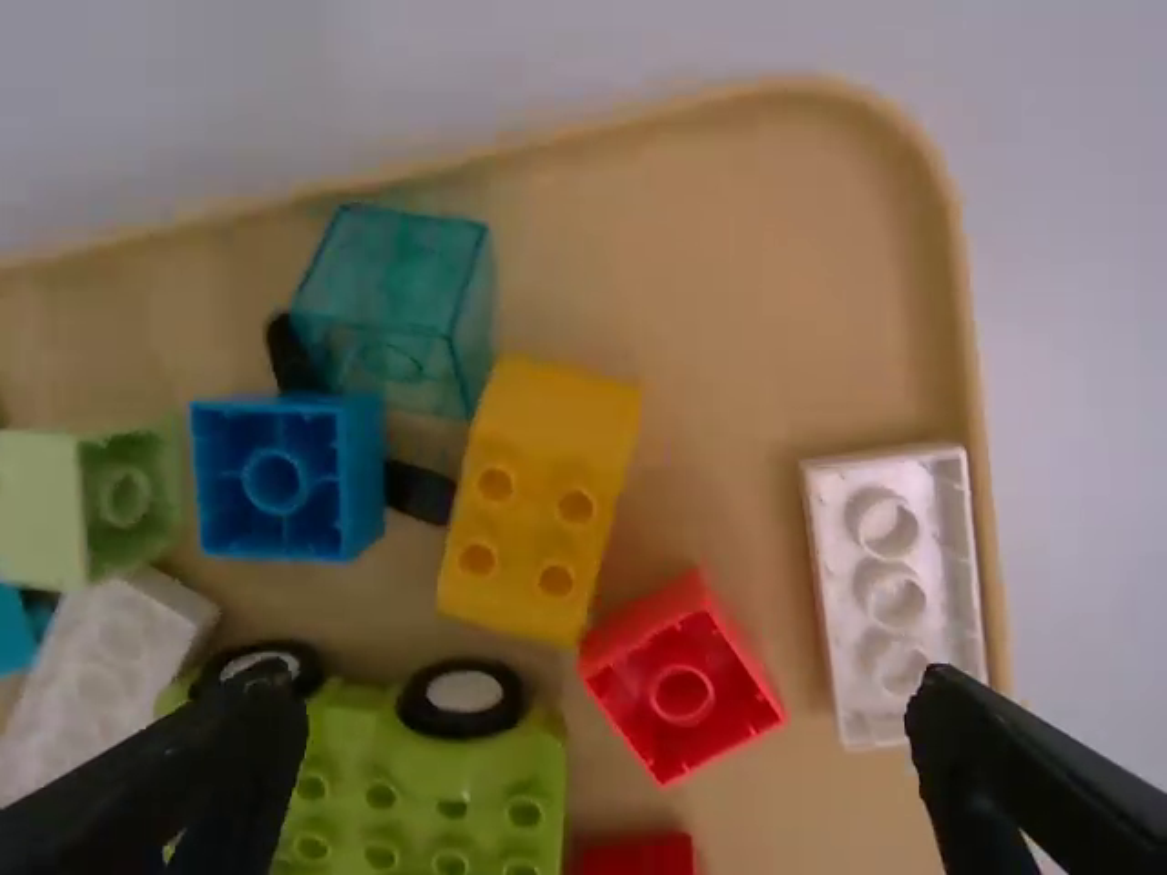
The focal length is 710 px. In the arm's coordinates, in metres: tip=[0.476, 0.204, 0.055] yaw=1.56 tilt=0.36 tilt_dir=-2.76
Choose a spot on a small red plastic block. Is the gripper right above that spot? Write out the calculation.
Small red plastic block: pixel (682, 675)
Spot straight below the gripper: (646, 556)
Error right in the image ≈ 0.009 m
Error up in the image ≈ -0.020 m
Image right, in the arm's axes = (cos(yaw), sin(yaw)) = (cos(1.56), sin(1.56)) = (0.011, 1.000)
Image up, in the arm's axes = (-sin(yaw), cos(yaw)) = (-1.000, 0.011)
Move = error right × image right + error up × image up = 0.009 × (0.011, 1.000) + (-0.020) × (-1.000, 0.011) = (0.020, 0.009) m
Target = tip + move = (0.476, 0.204) + (0.020, 0.009) = (0.496, 0.213) m
Length of the move = √(0.020² + 0.009²) = 0.022 m
Lined up (within 0.02 m)? 0.022 ≥ 0.02, so no
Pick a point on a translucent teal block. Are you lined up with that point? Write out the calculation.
Translucent teal block: pixel (392, 303)
Spot straight below the gripper: (646, 556)
Error right in the image ≈ -0.046 m
Error up in the image ≈ 0.057 m
Image right, in the arm's axes = (cos(yaw), sin(yaw)) = (cos(1.56), sin(1.56)) = (0.011, 1.000)
Image up, in the arm's axes = (-sin(yaw), cos(yaw)) = (-1.000, 0.011)
Move = error right × image right + error up × image up = -0.046 × (0.011, 1.000) + 0.057 × (-1.000, 0.011) = (-0.058, -0.045) m
Target = tip + move = (0.476, 0.204) + (-0.058, -0.045) = (0.418, 0.159) m
Length of the move = √((-0.058)² + (-0.045)²) = 0.073 m
Lined up (within 0.02 m)? 0.073 ≥ 0.02, so no
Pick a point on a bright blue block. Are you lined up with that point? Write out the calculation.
Bright blue block: pixel (290, 480)
Spot straight below the gripper: (646, 556)
Error right in the image ≈ -0.070 m
Error up in the image ≈ 0.021 m
Image right, in the arm's axes = (cos(yaw), sin(yaw)) = (cos(1.56), sin(1.56)) = (0.011, 1.000)
Image up, in the arm's axes = (-sin(yaw), cos(yaw)) = (-1.000, 0.011)
Move = error right × image right + error up × image up = -0.070 × (0.011, 1.000) + 0.021 × (-1.000, 0.011) = (-0.022, -0.070) m
Target = tip + move = (0.476, 0.204) + (-0.022, -0.070) = (0.454, 0.134) m
Length of the move = √((-0.022)² + (-0.070)²) = 0.073 m
Lined up (within 0.02 m)? 0.073 ≥ 0.02, so no
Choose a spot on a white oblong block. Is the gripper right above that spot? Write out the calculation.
White oblong block: pixel (892, 593)
Spot straight below the gripper: (646, 556)
Error right in the image ≈ 0.053 m
Error up in the image ≈ -0.004 m
Image right, in the arm's axes = (cos(yaw), sin(yaw)) = (cos(1.56), sin(1.56)) = (0.011, 1.000)
Image up, in the arm's axes = (-sin(yaw), cos(yaw)) = (-1.000, 0.011)
Move = error right × image right + error up × image up = 0.053 × (0.011, 1.000) + (-0.004) × (-1.000, 0.011) = (0.005, 0.053) m
Target = tip + move = (0.476, 0.204) + (0.005, 0.053) = (0.481, 0.257) m
Length of the move = √(0.005² + 0.053²) = 0.053 m
Lined up (within 0.02 m)? 0.053 ≥ 0.02, so no
